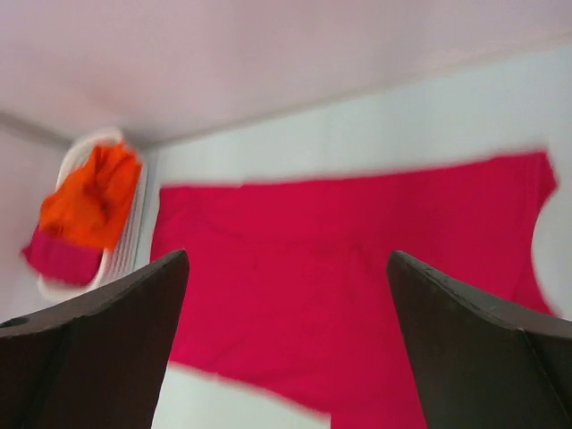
Prompt: camera to the spot at x=35, y=137 distance pls
(1) 795 mm (2) 1568 mm (3) 3093 mm (4) 6098 mm
Response: 1

Prompt: In terms of distance from the camera, by what margin does the orange shirt @ x=89, y=201 exceed the spot at x=352, y=130?
(1) 242 mm (2) 126 mm
Response: 2

Prompt: Give me the depth of the spot at x=532, y=227.
(1) 386 mm (2) 823 mm
Response: 1

Prompt: ok so the spot at x=86, y=332 and the spot at x=432, y=25, which one is further away from the camera in this shot
(1) the spot at x=432, y=25 (2) the spot at x=86, y=332
Response: 1

Prompt: How far away does the spot at x=147, y=260 sit from the point where this was shot?
(1) 1086 mm (2) 698 mm (3) 1689 mm
Response: 2

Prompt: What is the distance between the camera and the spot at x=548, y=149?
(1) 773 mm (2) 397 mm
Response: 2

